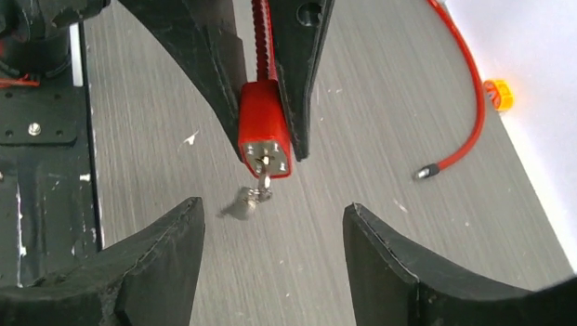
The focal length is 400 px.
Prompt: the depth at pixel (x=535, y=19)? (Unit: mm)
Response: 735 mm

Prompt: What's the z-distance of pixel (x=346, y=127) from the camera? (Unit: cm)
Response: 56.5 cm

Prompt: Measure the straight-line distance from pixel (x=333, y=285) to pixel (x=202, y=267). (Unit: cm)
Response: 15.0 cm

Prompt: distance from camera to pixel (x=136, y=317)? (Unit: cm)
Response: 7.7 cm

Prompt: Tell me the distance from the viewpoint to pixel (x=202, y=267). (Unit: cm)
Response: 39.2 cm

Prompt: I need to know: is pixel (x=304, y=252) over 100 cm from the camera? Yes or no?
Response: No

